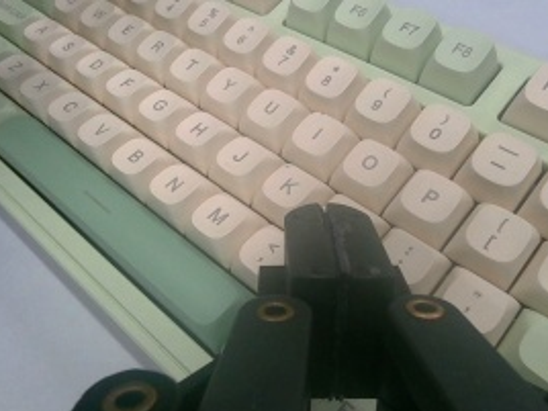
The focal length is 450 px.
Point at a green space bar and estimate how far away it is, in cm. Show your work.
Position in the image: (191, 287)
Endpoints: (99, 248), (138, 203)
Size in the image = sqrt((138 - 99)^2 + (248 - 203)^2) = 60 px
True size ≈ 1.7 cm
Distance from the camera = focal length * true size / size in the image = 450 * 1.7 / 60 = 12.8 cm
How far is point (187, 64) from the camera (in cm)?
15.4
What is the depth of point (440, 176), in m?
0.118
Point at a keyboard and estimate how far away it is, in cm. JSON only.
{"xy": [152, 121], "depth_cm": 14.4}
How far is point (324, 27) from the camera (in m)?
0.153
